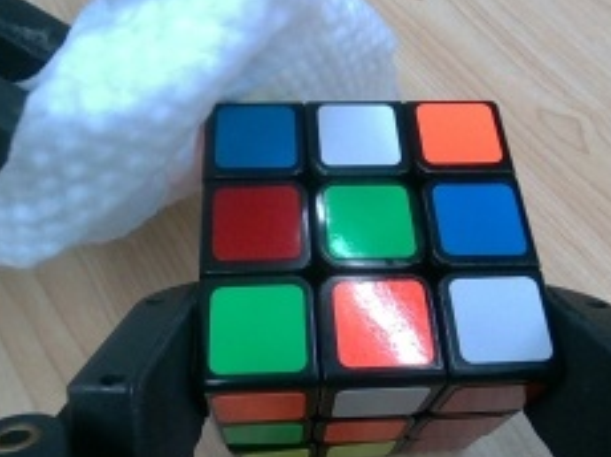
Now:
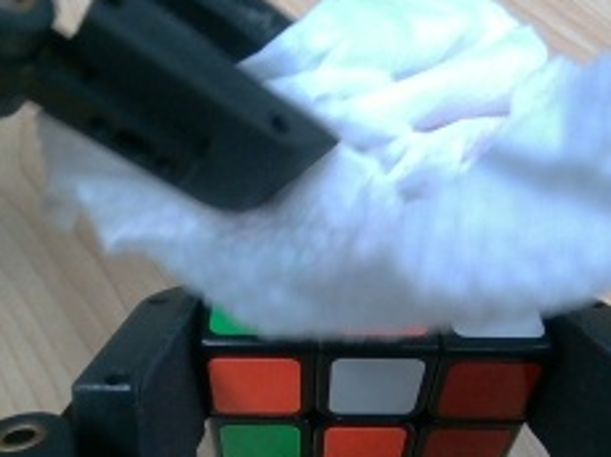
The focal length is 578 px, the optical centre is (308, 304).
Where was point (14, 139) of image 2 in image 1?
out of view
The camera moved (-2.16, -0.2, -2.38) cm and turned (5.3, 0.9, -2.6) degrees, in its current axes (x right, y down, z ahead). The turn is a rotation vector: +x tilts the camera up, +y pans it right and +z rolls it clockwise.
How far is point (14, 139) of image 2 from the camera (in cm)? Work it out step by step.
Match in image 1: out of view, so can't triangulate
Depth ≈ 20.9 cm
